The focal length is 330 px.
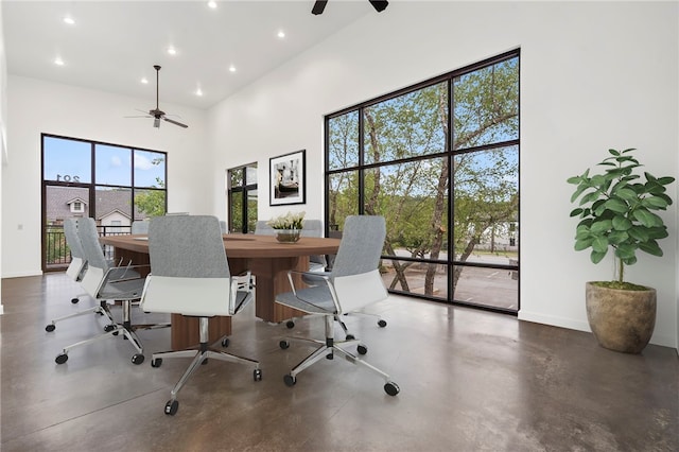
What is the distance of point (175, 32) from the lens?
4949 mm

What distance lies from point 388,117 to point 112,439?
4441 mm

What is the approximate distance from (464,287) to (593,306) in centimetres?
145

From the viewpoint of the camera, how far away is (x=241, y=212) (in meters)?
7.71

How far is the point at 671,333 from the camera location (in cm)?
252

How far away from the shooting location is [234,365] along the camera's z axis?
2.19 meters

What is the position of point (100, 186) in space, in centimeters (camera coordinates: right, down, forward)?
(-530, -88, 722)

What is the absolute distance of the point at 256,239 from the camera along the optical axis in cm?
307

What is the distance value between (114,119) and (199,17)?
13.5 feet

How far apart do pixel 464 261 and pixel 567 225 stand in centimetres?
115

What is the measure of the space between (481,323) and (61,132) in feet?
27.6

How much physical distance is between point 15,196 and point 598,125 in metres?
9.11

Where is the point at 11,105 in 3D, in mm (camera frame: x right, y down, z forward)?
(-6222, -2282, 6172)

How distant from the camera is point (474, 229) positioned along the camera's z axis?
12.6 feet

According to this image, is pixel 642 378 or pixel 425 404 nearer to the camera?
pixel 425 404

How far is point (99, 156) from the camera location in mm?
7184

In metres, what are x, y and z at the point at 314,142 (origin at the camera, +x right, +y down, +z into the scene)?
(-0.42, -1.41, 5.52)

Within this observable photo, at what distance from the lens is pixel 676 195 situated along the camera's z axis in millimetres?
2477

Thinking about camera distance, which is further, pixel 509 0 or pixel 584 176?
pixel 509 0

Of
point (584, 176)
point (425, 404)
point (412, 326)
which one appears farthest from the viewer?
point (412, 326)

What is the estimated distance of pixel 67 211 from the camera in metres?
6.91

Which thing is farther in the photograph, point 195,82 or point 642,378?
point 195,82

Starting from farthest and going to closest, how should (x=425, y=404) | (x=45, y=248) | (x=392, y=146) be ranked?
(x=45, y=248) > (x=392, y=146) > (x=425, y=404)
